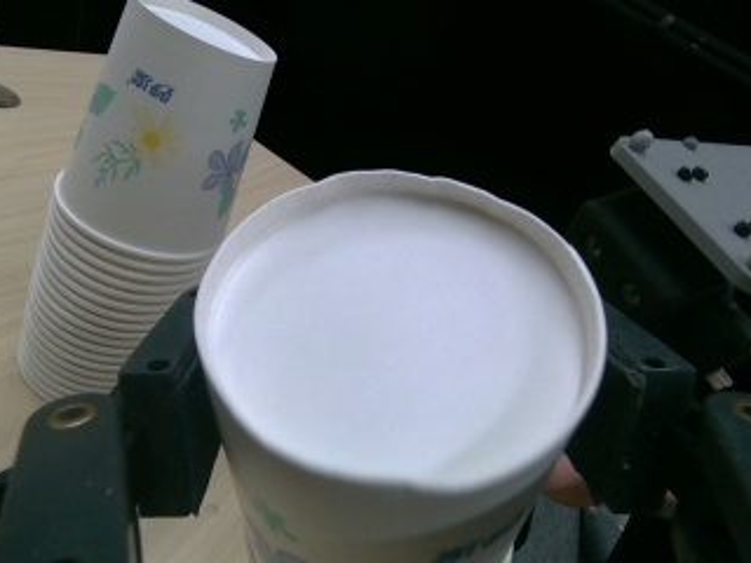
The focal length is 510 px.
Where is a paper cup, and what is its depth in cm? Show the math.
Location: (158, 155)
Edges: (91, 100), (247, 152)
Size in the image = √((247 − 91)² + (152 − 100)²) = 164 px
Physical size ≈ 5.7 cm
Distance from the camera = focal length × physical size / size in the image = 510 × 5.7 / 164 = 17.7 cm
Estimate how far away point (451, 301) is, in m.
0.08
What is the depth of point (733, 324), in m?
0.16
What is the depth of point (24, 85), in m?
0.46
